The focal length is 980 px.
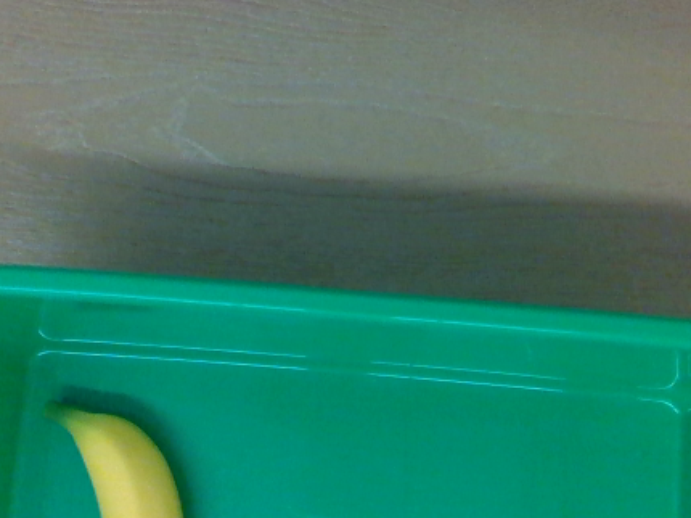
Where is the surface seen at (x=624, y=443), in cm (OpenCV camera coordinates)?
(14.5, 9.6, 51.5)

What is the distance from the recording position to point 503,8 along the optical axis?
53.9 centimetres

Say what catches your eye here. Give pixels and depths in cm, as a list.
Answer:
- bin (343, 320): 39.8 cm
- table (328, 58): 53.6 cm

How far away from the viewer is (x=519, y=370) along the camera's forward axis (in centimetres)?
50.0

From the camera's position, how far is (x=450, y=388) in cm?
51.8

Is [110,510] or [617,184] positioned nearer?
[110,510]

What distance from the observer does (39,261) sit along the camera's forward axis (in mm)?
527

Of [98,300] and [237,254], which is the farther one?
[237,254]

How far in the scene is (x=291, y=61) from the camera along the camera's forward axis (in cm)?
53.6

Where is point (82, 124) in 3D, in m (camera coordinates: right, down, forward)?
(-0.143, -0.073, 0.533)

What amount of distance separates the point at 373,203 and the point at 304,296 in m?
0.15

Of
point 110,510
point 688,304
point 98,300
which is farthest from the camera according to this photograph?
point 688,304

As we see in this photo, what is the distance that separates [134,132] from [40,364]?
0.436 feet

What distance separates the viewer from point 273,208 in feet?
1.74

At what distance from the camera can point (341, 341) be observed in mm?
457

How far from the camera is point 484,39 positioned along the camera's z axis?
1.765 ft

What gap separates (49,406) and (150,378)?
0.05 metres

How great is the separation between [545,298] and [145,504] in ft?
0.76
